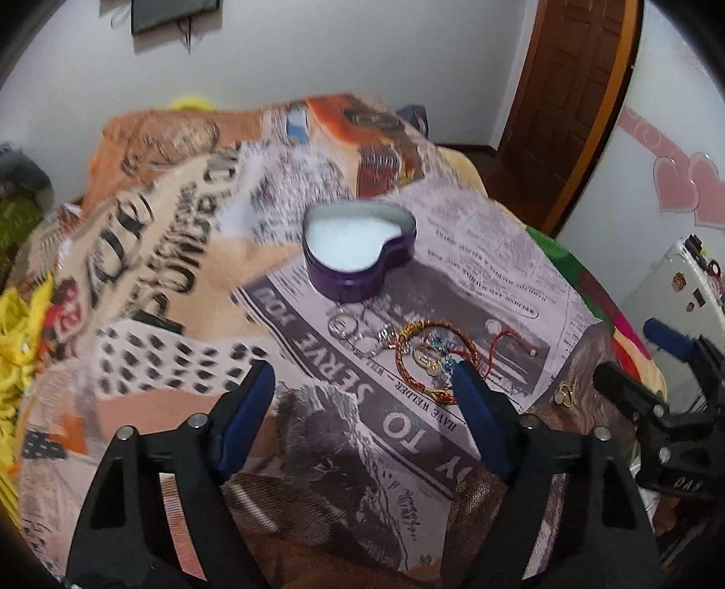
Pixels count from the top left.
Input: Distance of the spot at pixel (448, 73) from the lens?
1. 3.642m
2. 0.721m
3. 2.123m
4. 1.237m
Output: 4
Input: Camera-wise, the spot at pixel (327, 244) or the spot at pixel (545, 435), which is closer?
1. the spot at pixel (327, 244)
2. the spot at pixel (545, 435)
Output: 2
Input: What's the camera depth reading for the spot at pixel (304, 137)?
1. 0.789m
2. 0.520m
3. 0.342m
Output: 2
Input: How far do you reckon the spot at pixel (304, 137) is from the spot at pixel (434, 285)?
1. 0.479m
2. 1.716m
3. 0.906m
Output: 1
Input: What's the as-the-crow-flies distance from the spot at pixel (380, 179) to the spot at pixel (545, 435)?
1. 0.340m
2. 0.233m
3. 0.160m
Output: 1
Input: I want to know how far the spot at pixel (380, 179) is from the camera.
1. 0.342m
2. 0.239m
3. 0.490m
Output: 1
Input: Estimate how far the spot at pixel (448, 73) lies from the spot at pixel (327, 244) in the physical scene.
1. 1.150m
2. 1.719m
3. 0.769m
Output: 2
